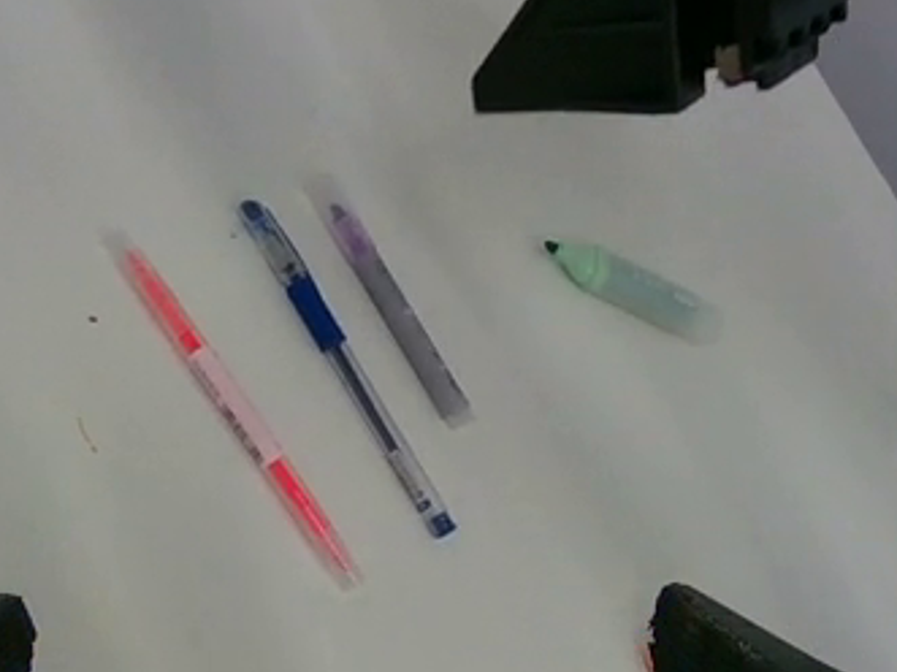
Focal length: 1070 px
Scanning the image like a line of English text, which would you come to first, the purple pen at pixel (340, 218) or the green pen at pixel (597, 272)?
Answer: the purple pen
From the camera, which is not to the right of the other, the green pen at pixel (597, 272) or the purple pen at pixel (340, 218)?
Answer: the purple pen
